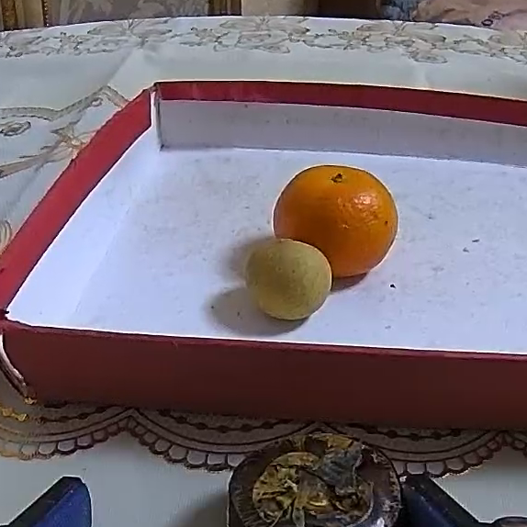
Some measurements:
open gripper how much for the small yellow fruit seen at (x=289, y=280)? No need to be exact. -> 26 mm
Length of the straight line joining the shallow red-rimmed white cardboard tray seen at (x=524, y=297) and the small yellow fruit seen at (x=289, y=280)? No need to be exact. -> 89 mm
